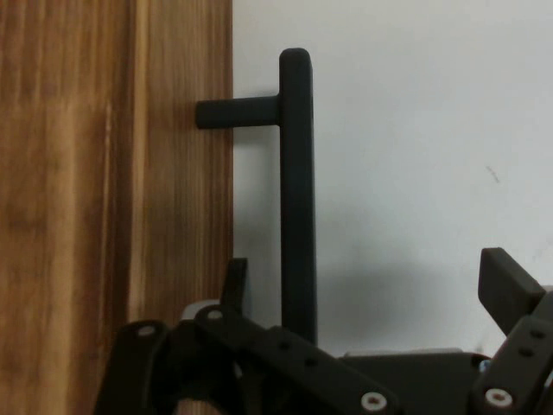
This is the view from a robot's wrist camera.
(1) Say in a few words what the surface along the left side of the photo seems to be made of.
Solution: Stained or varnished wood
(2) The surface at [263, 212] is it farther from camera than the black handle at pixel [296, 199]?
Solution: Yes
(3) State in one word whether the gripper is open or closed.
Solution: Open
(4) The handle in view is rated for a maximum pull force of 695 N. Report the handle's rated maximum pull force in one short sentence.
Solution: The handle's rated maximum pull force is 695 N.
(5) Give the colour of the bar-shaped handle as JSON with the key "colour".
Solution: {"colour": "black"}
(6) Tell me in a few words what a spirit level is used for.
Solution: Checking whether a surface is level
